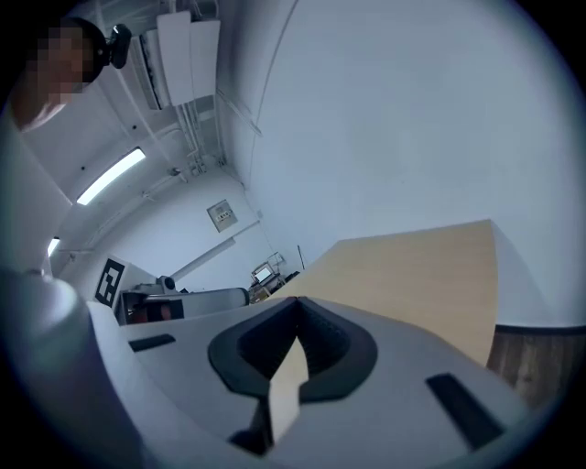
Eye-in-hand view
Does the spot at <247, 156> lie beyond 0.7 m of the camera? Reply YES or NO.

YES

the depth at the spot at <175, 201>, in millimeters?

Approximately 2407 mm.

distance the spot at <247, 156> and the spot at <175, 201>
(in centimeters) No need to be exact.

211 cm or so.

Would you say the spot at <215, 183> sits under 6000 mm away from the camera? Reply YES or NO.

YES

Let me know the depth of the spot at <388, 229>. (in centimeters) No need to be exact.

73 cm or so.

